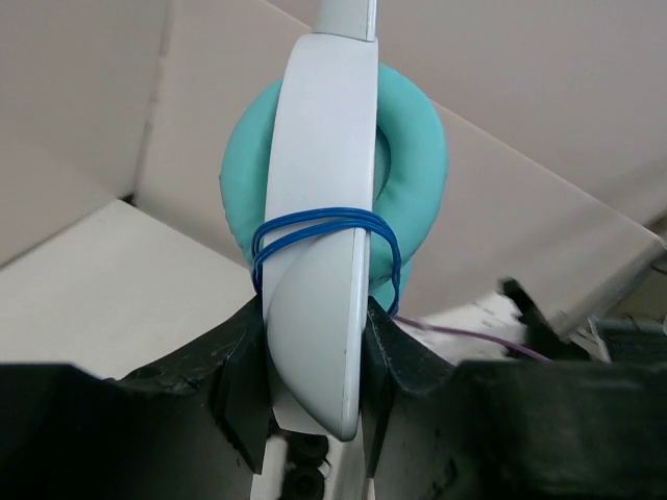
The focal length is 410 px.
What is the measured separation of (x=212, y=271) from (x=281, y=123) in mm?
887

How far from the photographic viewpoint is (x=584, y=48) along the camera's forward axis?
0.655 metres

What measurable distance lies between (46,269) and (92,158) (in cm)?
22.5

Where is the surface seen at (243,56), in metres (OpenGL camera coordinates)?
(-0.176, 0.385, -0.795)

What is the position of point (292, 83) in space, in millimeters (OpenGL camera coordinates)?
(-12, 49, -117)

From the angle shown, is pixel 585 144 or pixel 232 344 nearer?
pixel 232 344

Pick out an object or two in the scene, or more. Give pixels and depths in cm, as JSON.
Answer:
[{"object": "teal ear cushion", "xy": [413, 177], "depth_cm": 13.4}]

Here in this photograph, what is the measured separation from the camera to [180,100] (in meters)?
0.874

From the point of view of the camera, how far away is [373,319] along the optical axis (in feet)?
0.361

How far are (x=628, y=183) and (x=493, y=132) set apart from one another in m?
0.269

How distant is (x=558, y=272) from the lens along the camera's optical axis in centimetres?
88.0

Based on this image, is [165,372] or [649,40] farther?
[649,40]

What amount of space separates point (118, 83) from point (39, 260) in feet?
1.192

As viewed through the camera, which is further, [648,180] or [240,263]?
[240,263]

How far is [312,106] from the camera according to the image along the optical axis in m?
0.114

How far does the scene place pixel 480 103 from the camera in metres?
0.735

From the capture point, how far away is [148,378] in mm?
69

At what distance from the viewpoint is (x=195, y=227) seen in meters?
1.058
